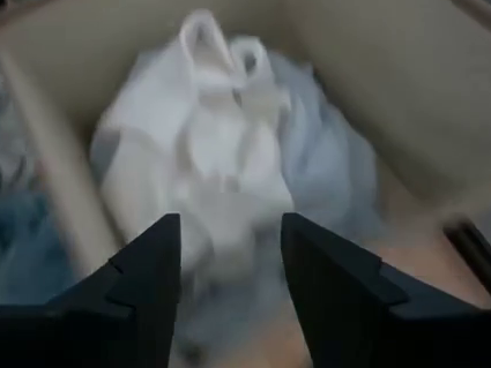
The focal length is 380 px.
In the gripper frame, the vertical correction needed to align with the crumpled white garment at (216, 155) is 3.7 centimeters down.
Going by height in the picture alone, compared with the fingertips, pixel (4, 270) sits lower.
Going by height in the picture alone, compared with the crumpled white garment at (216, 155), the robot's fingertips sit lower.
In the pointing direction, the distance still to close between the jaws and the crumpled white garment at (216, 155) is 16.7 centimeters.
